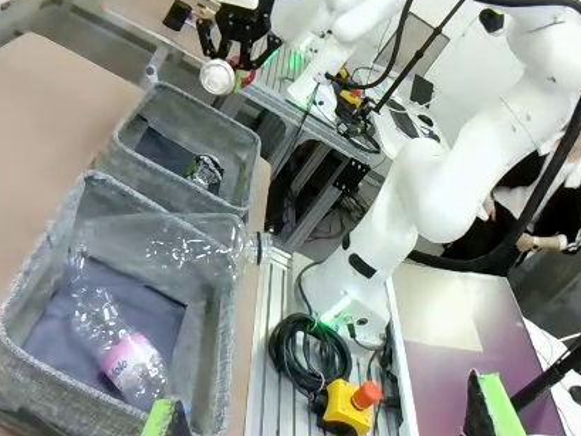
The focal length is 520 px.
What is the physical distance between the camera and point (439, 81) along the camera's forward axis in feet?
9.680

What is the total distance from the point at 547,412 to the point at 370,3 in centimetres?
153.4

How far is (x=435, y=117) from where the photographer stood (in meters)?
3.064

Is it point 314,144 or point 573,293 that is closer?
point 314,144

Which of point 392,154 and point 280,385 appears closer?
point 280,385

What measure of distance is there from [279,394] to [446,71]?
8.469ft

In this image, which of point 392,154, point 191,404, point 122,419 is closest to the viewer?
point 122,419

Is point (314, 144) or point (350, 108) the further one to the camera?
point (314, 144)

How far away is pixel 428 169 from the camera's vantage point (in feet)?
2.763

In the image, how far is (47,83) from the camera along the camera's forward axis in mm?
838

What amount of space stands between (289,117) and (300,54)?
2.521ft

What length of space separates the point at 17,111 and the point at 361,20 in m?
1.393

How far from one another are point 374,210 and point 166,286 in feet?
1.471

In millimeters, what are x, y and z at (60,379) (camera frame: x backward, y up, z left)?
(-350, -119, 176)

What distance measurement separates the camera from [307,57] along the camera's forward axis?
2.417m

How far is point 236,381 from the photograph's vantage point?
60.2 centimetres

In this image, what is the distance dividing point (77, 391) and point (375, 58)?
8.523 ft

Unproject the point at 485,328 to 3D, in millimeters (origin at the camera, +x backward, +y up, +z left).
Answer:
(-1105, -250, -447)

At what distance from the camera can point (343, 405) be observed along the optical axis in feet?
2.598

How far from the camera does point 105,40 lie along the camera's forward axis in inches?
112.88

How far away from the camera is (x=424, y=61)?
2741mm

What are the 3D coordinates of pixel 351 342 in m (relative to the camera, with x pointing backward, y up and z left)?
(-0.970, -0.241, -0.118)

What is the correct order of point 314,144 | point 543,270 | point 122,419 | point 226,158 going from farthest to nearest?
point 543,270, point 314,144, point 226,158, point 122,419
